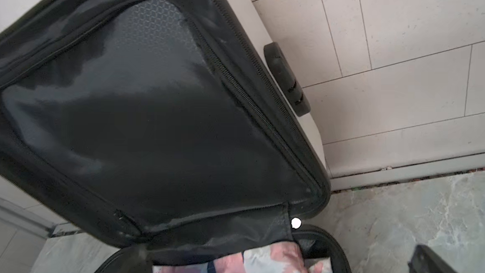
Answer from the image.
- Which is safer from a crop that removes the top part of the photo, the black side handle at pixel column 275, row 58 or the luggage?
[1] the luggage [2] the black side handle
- 1
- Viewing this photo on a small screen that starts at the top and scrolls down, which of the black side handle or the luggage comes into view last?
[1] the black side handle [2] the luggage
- 2
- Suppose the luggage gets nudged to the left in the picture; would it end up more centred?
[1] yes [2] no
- 2
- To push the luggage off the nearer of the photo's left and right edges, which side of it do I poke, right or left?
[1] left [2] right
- 2
